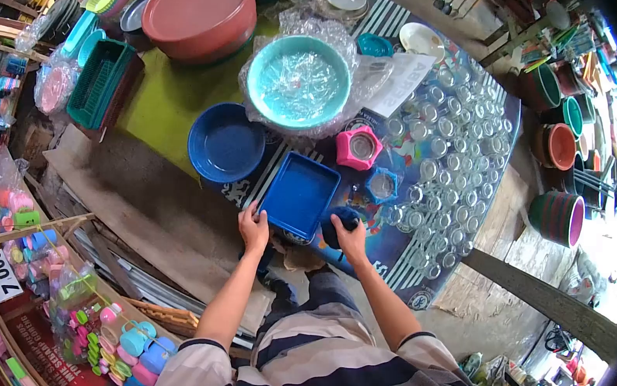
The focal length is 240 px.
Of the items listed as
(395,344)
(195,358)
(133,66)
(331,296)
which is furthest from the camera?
(133,66)

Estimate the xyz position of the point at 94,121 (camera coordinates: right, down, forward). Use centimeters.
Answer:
(-83.9, -30.0, 63.5)

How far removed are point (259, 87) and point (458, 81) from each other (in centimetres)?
72.7

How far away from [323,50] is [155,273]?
1451 millimetres

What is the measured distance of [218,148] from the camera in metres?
0.751

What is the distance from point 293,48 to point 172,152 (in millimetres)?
577

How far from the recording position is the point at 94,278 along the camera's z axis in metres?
0.712

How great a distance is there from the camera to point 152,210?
1401 millimetres

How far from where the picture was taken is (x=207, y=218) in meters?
1.428

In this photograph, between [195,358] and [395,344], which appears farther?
[395,344]

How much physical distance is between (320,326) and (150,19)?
109.6 cm

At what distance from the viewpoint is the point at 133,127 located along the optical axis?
30.90 inches

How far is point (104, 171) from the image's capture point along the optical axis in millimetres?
1303

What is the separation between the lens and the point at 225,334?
0.378 meters

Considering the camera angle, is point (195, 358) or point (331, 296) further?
point (331, 296)

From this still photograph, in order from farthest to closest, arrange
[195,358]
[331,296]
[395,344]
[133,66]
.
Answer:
[133,66] → [331,296] → [395,344] → [195,358]

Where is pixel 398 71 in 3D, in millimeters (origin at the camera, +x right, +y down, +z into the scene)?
(319, -415, 714)

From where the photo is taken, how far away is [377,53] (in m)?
0.773

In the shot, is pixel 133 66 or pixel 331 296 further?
pixel 133 66

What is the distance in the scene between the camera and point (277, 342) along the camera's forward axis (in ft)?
1.551

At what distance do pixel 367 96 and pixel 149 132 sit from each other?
0.822 metres

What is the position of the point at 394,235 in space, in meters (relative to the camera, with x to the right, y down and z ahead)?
(0.316, 0.153, 0.826)

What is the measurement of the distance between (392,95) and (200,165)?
0.657 meters
